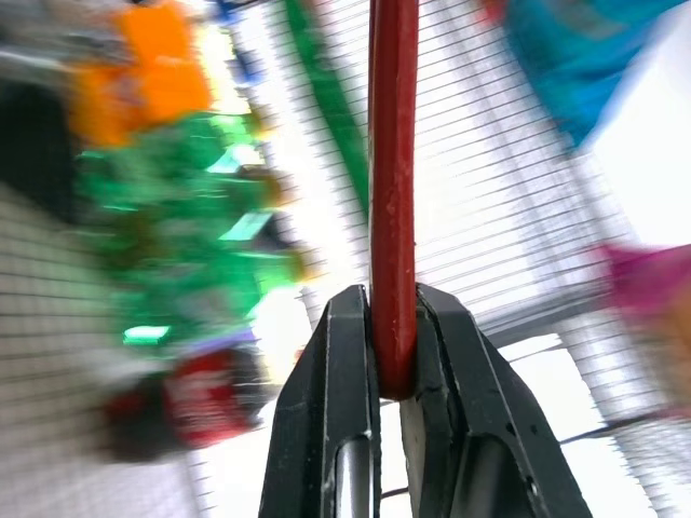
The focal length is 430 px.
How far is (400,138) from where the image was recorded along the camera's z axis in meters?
0.074

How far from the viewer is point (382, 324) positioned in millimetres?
73

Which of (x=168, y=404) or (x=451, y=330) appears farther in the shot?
(x=168, y=404)

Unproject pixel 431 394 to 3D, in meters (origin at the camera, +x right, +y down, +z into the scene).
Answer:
(0.014, 0.021, 0.066)

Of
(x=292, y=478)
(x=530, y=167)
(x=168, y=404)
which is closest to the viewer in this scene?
(x=292, y=478)

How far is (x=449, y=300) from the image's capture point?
84mm

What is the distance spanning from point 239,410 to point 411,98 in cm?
22.2

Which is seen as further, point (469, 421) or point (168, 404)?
point (168, 404)

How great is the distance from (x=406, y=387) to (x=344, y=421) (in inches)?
0.65

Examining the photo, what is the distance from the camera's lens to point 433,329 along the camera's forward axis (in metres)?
0.078

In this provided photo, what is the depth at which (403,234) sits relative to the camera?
72 millimetres

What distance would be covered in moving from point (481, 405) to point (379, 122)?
4.9 centimetres

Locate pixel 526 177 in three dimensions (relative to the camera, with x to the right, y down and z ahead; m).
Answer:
(0.331, -0.146, 0.756)

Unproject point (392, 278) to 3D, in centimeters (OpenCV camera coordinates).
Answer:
(0.9, 0.3, 7.2)

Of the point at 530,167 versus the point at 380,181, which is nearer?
the point at 380,181

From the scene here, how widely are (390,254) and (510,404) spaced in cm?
2.9

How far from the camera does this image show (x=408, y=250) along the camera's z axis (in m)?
0.072

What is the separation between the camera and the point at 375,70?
0.247 ft

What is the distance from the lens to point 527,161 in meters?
0.763

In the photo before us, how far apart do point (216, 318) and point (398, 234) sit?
251 mm

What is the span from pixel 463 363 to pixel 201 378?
220mm

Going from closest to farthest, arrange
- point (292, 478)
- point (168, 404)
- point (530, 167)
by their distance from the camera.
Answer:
point (292, 478) → point (168, 404) → point (530, 167)

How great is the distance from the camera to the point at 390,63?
74mm
